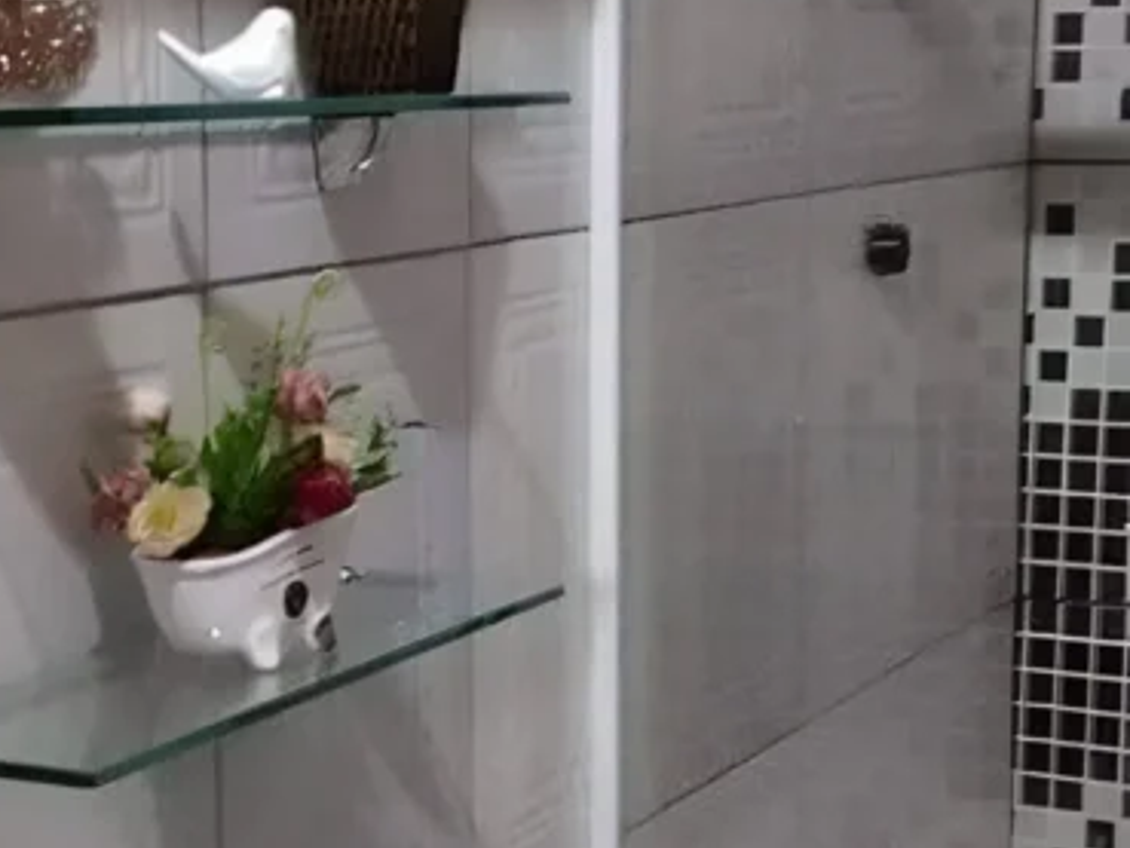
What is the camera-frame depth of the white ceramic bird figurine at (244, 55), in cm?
118.5
